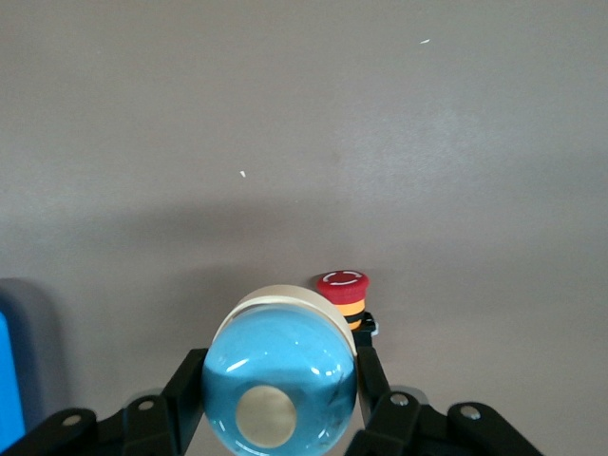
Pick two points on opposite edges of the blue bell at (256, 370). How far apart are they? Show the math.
Real span ≈ 5.5 cm
Edge pixels: (202, 370), (356, 370)
Span in the image = 356 - 202 = 154 px
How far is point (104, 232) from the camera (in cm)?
28.3
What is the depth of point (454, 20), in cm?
26.8
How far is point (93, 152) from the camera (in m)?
0.276
